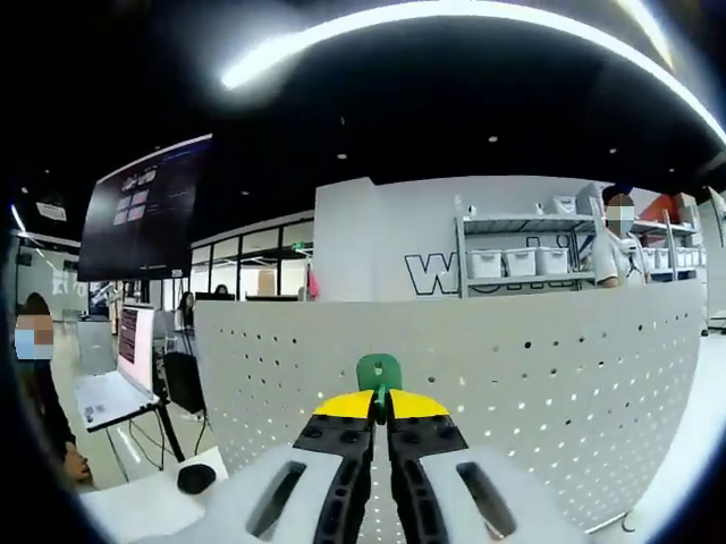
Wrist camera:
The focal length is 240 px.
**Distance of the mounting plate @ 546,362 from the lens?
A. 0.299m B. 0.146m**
B.

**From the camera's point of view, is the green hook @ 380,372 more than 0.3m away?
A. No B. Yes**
A.

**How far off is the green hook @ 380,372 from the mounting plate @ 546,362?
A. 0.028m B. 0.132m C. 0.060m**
B.

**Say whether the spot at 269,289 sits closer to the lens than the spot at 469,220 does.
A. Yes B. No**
B.

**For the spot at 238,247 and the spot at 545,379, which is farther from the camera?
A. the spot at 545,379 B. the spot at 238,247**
B.

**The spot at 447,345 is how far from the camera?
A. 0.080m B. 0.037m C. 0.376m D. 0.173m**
D.

